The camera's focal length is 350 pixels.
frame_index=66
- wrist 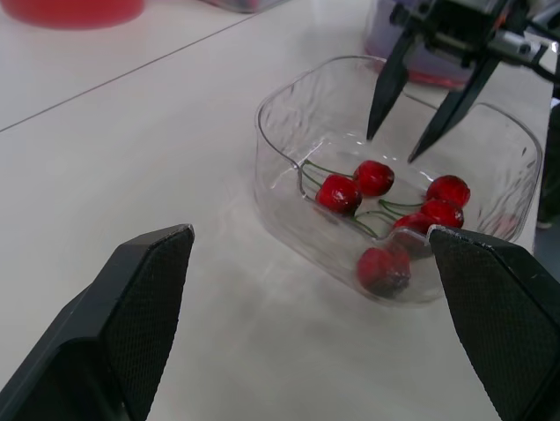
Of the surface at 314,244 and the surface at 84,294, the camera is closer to the surface at 84,294.
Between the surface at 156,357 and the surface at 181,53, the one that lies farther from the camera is the surface at 181,53.
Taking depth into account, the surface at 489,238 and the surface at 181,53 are 390 mm apart.
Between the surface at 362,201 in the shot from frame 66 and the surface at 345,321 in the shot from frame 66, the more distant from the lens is the surface at 362,201 in the shot from frame 66.
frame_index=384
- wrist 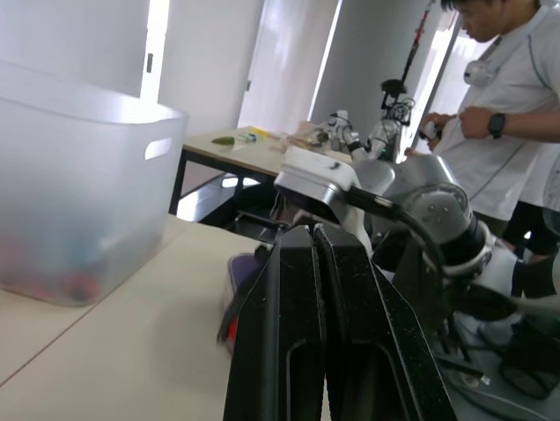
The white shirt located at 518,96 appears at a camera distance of 938 mm.
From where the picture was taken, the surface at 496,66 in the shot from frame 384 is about 964 mm away.
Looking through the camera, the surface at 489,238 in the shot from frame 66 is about 82 mm away.
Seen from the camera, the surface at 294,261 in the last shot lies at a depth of 71 mm.
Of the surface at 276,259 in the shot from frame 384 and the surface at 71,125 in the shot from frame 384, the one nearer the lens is the surface at 276,259 in the shot from frame 384.
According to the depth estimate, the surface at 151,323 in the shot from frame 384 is 416 mm from the camera.
